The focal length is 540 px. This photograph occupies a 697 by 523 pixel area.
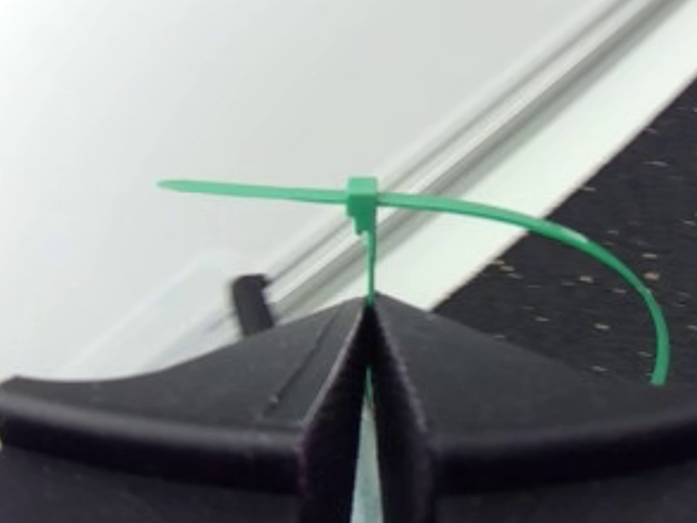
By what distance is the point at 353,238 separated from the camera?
0.446 metres

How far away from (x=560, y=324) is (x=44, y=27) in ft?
1.291

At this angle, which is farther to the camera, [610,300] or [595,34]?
[595,34]

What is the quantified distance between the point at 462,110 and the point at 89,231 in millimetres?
334

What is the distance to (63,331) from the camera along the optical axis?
44.9cm

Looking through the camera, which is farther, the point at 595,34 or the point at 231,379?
the point at 595,34

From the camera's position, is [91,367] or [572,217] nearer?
[91,367]

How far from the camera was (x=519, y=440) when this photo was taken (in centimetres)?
4.1

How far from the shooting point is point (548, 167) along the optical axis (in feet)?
1.373

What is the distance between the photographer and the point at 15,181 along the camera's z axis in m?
0.350

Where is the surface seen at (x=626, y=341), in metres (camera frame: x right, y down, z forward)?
(0.170, 0.055, 0.301)

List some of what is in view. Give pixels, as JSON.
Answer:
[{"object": "tie", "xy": [369, 215]}]

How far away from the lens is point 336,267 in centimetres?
45.8

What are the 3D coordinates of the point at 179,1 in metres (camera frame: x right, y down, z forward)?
(-0.116, -0.170, 0.317)

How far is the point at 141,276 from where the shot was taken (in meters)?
0.445

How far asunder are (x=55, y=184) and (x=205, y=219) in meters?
0.127

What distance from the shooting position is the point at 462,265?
415mm

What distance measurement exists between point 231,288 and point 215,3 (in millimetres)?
203
